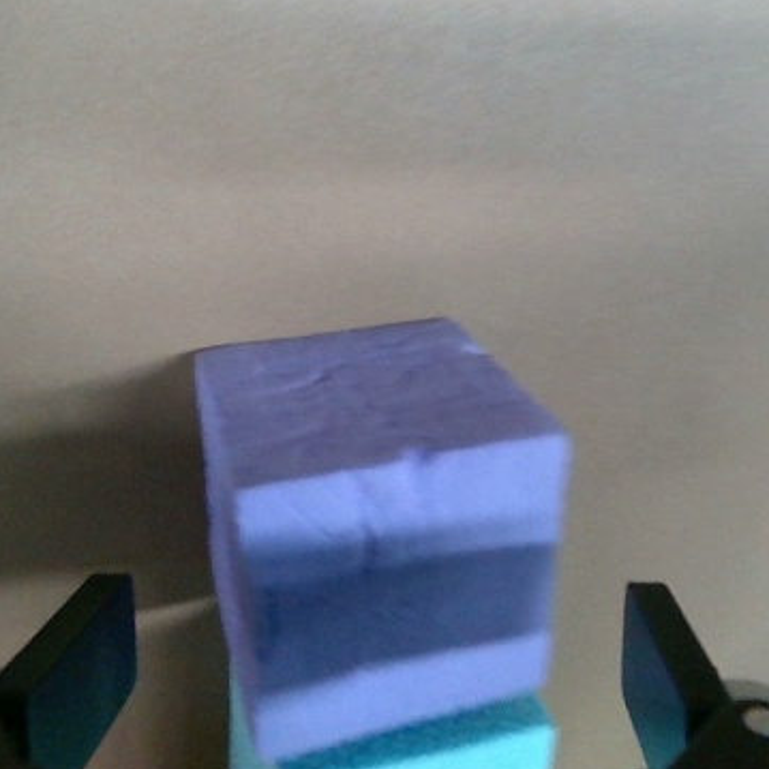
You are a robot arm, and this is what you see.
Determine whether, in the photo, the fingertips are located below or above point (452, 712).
Above.
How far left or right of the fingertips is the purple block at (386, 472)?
Right 0.003 m.
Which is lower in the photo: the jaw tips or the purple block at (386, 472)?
The jaw tips.
